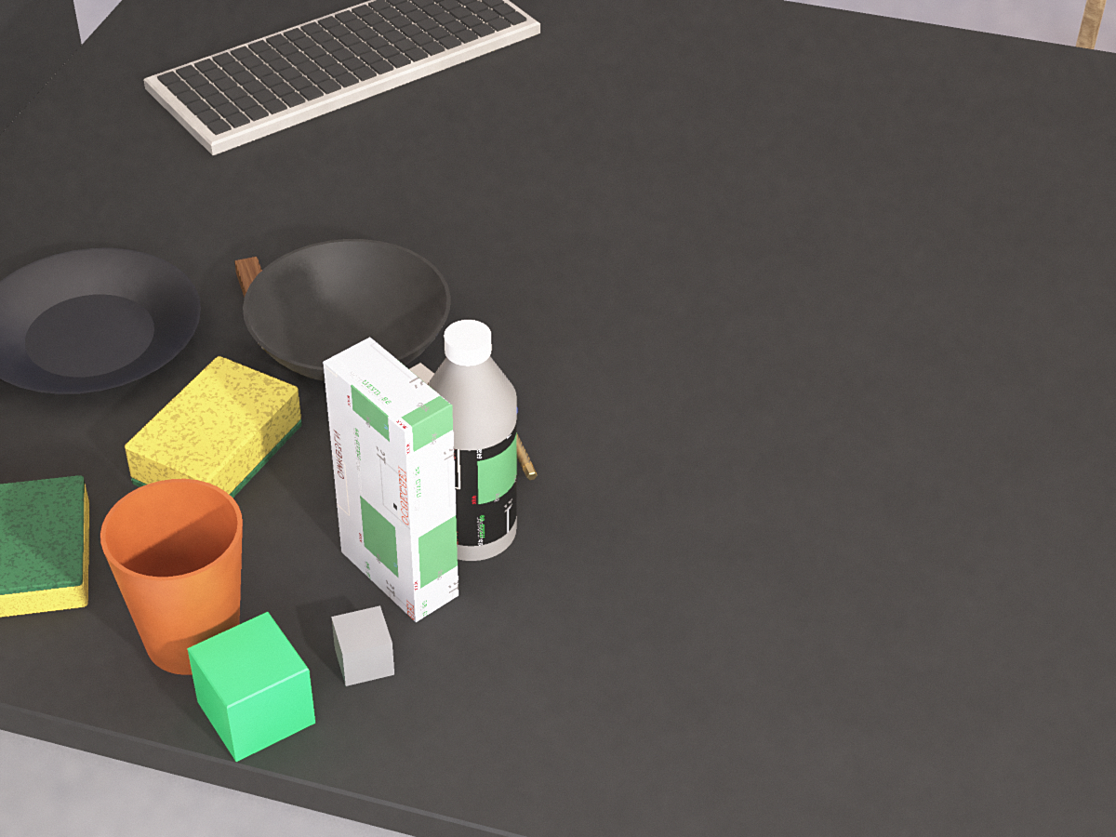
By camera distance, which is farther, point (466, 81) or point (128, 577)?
point (466, 81)

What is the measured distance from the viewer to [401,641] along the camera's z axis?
120.6 centimetres

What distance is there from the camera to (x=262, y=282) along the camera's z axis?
1.41 metres

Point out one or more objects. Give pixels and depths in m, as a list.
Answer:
- sponge (217, 429): 1.295 m
- bowl (345, 303): 1.450 m

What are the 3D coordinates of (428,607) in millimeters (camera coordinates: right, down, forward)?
(-87, 127, 1218)

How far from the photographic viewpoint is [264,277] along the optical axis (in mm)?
1416

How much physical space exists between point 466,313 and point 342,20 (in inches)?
17.19

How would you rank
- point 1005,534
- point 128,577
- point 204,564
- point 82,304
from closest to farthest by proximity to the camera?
point 128,577, point 204,564, point 1005,534, point 82,304

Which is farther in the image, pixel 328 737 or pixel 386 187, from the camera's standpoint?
pixel 386 187

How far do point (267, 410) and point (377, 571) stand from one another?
0.16m

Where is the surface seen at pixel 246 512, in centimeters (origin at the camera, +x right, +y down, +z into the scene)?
(-22.1, 6.7, 128.9)

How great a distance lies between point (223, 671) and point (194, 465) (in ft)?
0.67

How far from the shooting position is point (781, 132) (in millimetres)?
1647

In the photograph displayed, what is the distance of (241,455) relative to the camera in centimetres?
128.8

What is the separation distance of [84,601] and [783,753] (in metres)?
0.47

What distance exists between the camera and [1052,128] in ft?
5.44

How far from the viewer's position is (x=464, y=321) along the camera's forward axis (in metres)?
1.17

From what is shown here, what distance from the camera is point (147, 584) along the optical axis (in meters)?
1.10
